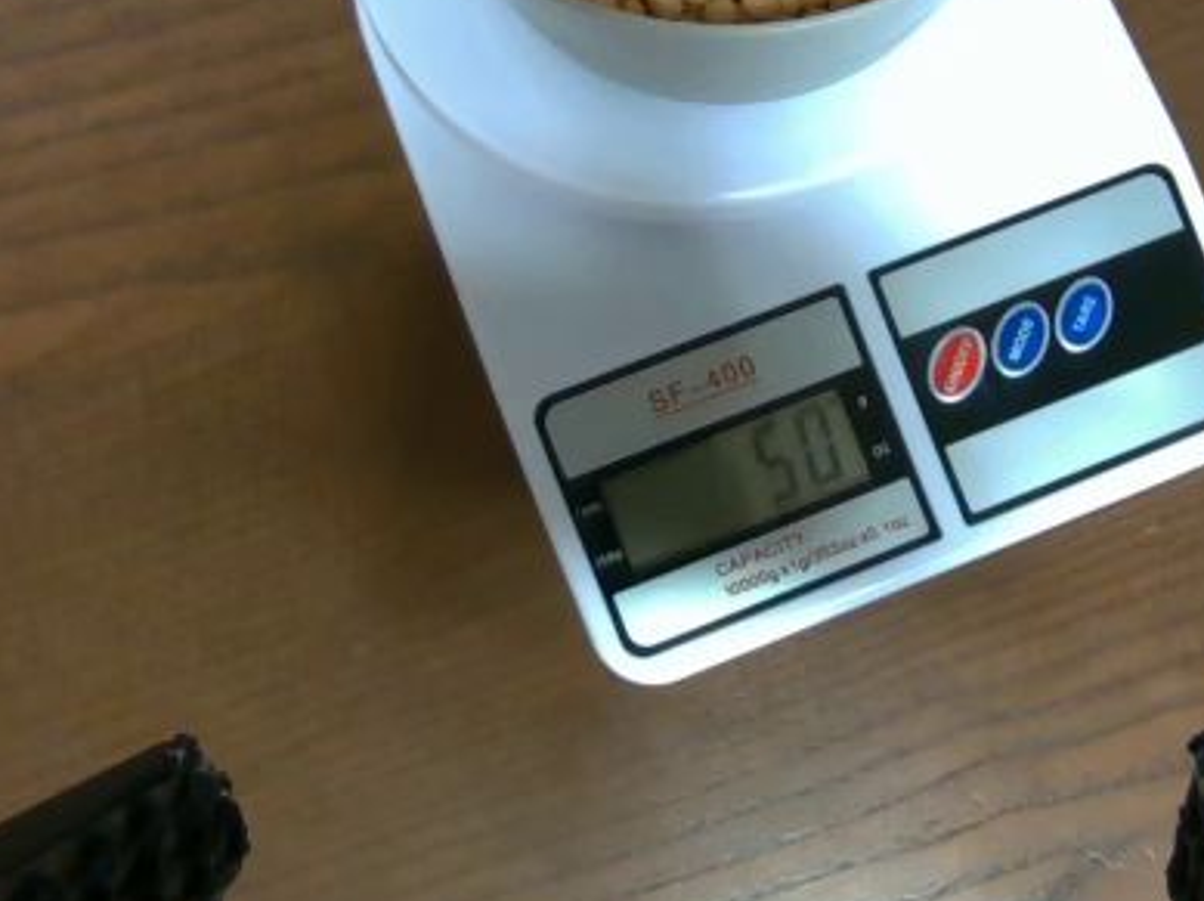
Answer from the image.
The way the scale at (861, 320) must go, vertically in the frame, to land at the bowl at (688, 60) is up.
Measured along the camera's axes, the move that sends the bowl at (688, 60) to where the display at (778, 462) is comes to 17 mm right, 68 mm down and 34 mm forward.
To bring the scale at (861, 320) to the horizontal middle of the image, push it to the left.
